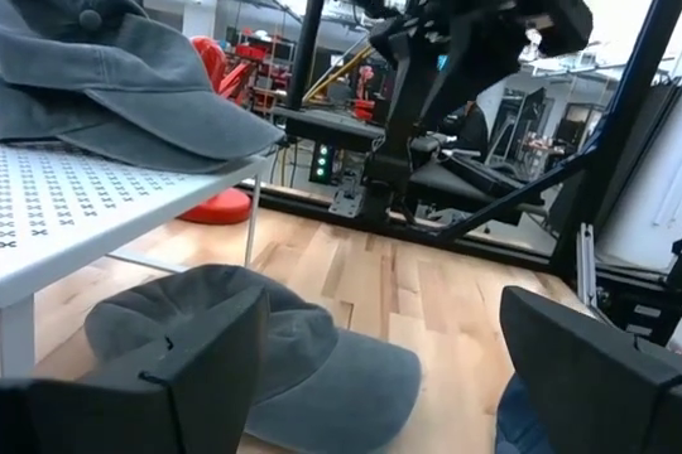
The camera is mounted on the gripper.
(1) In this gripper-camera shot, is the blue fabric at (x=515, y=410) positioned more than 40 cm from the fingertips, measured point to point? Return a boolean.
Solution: False
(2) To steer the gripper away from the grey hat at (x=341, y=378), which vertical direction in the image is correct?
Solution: up
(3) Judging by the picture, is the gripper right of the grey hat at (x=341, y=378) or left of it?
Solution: right
